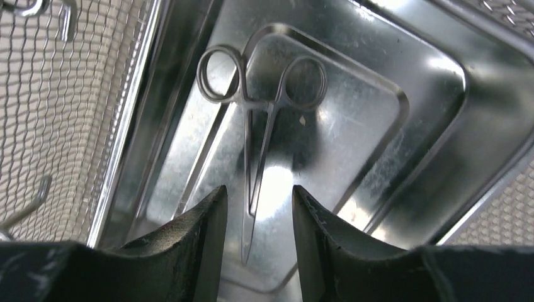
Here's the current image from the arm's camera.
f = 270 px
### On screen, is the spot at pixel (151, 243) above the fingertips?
No.

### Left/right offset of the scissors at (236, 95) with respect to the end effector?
Best guess: 1.3 centimeters left.

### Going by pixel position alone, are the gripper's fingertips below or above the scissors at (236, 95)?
In the picture, the gripper's fingertips are below the scissors at (236, 95).

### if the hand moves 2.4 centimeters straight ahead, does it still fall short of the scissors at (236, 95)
yes

